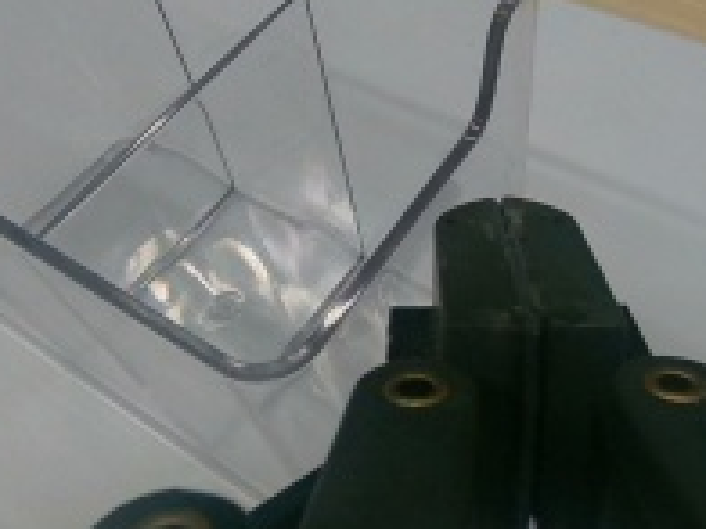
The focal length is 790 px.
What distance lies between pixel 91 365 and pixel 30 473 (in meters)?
0.028

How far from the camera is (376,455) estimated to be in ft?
0.211

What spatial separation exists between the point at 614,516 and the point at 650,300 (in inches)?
4.40

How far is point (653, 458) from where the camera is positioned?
6.2 centimetres

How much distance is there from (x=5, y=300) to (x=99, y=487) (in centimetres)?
4.6

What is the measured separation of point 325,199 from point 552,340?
0.130m

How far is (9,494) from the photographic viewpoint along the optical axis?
6.89 inches

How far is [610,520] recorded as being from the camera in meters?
0.075

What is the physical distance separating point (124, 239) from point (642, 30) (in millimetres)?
159

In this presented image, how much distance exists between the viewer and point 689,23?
0.255m

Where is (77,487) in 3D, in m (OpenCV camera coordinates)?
(-0.057, 0.047, 0.174)

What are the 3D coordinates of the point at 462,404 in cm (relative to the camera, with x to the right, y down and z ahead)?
(1.0, 1.2, 6.9)

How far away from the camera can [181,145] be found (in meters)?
0.220

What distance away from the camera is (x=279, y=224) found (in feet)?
0.666

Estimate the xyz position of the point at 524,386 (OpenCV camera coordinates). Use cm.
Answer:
(1.8, 1.2, 7.9)

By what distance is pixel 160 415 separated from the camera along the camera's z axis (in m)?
0.171

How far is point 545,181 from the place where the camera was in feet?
0.653
